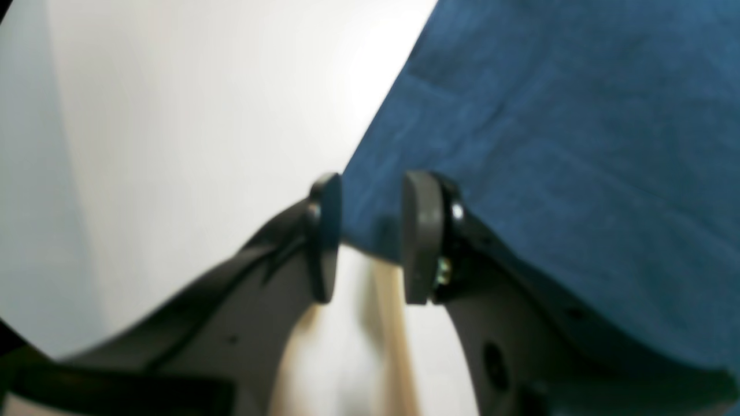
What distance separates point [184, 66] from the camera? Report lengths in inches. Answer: 6.0 in.
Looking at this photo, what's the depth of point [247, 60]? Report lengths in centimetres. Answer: 15.2 cm.
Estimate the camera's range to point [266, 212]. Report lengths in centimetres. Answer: 14.9 cm.
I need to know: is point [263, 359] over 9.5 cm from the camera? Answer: No.
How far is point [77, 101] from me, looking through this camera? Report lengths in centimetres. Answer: 15.5 cm.
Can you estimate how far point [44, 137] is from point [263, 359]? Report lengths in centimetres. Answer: 17.7 cm.
